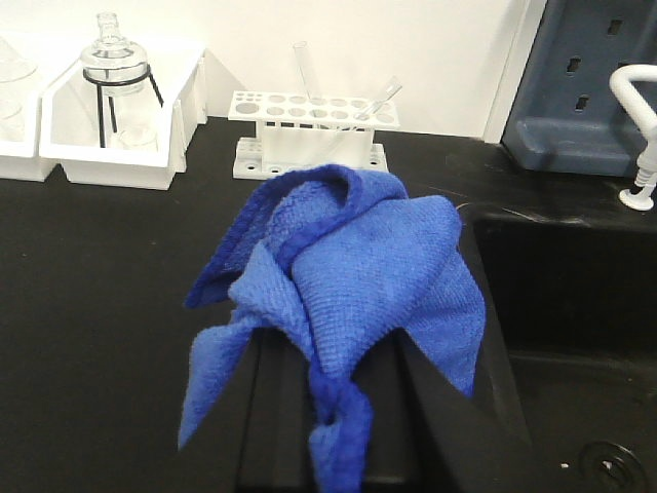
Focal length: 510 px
Operator: please estimate depth for point <21, 438>
A. 0.164 m
B. 0.411 m
C. 0.260 m
D. 0.104 m
Robot: B
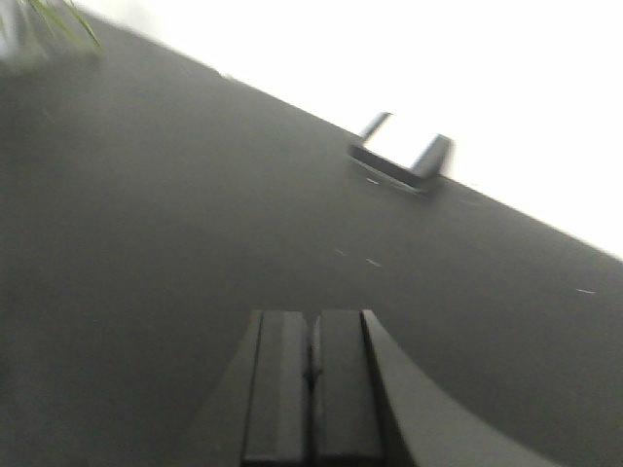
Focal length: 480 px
Operator: please estimate depth for point <375, 193>
A. 1.286 m
B. 0.764 m
Robot: B
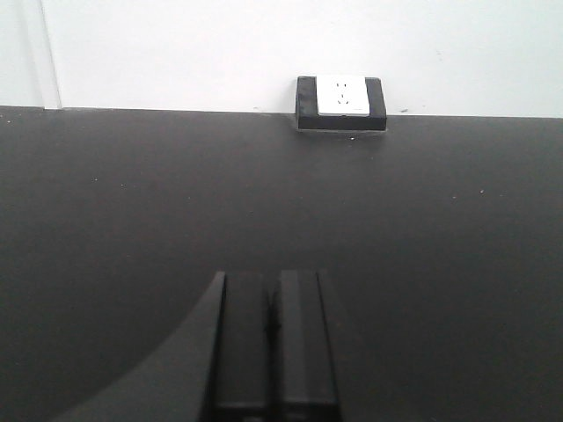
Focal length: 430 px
Operator: please estimate depth for point <208, 73>
A. 0.760 m
B. 0.465 m
Robot: A
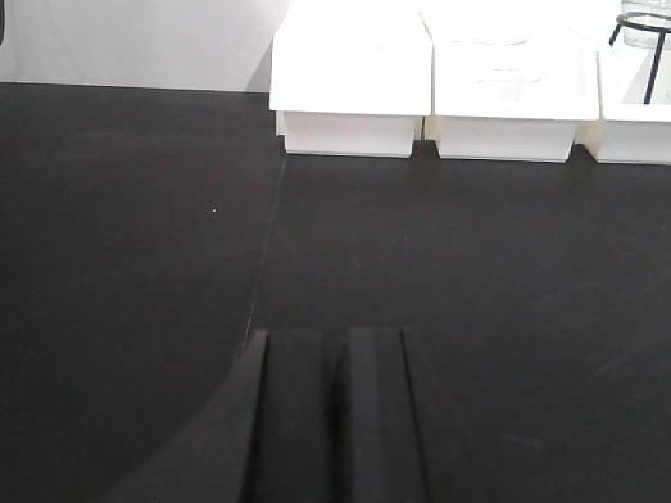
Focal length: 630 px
Operator: please estimate depth for point <57, 375>
A. 0.355 m
B. 0.677 m
Robot: A
